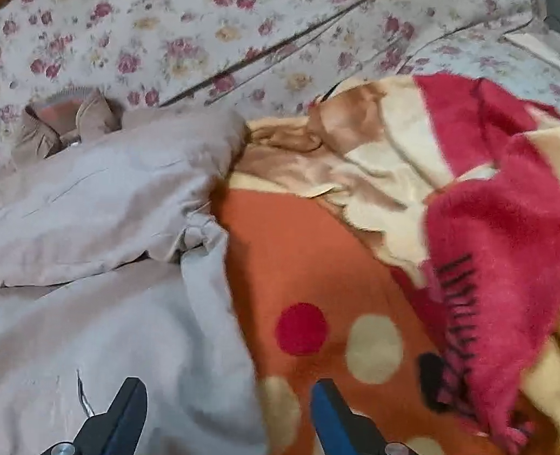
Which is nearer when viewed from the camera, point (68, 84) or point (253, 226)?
point (253, 226)

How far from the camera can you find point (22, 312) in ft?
0.52

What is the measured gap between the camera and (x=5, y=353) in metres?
0.14

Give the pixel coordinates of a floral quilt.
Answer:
(221,9)

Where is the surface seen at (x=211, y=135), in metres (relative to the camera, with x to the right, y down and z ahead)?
(-0.057, -0.083, 0.285)

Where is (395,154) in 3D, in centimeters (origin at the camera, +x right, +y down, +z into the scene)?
(10.3, -6.7, 27.9)

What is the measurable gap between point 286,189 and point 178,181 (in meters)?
0.09

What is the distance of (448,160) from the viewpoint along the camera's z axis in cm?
22.9

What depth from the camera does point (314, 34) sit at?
0.34 metres

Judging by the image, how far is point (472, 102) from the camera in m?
0.24

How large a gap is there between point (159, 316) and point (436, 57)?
1.296 ft

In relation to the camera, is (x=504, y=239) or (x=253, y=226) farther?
(x=253, y=226)

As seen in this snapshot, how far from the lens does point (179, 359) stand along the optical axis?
0.474 feet

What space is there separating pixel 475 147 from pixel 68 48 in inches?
18.10

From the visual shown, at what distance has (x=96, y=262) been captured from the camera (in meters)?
0.18

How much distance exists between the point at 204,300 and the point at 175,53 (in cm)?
31.2

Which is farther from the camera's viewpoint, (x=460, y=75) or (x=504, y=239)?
(x=460, y=75)

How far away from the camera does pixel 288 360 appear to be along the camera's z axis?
0.497ft
